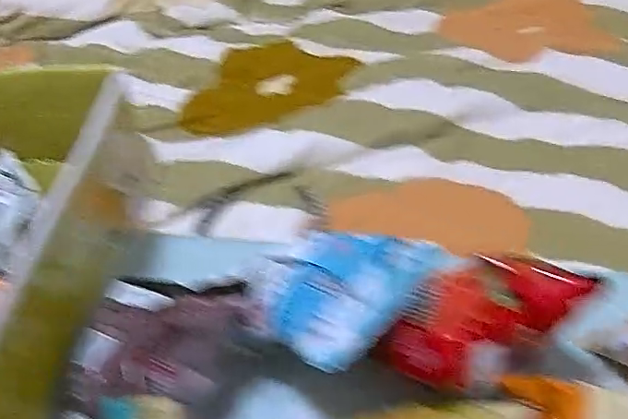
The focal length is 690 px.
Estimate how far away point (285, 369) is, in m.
0.423
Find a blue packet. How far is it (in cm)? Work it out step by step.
Pixel: (328, 299)
Edges: (299, 248), (389, 326)
Size in the image = sqrt((389 - 299)**2 + (326 - 248)**2) = 119 px
True size ~ 6.6 cm
Depth = focal length * true size / size in the image = 690 * 6.6 / 119 = 38.3 cm
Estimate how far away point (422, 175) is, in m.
0.794
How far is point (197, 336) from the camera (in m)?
0.361
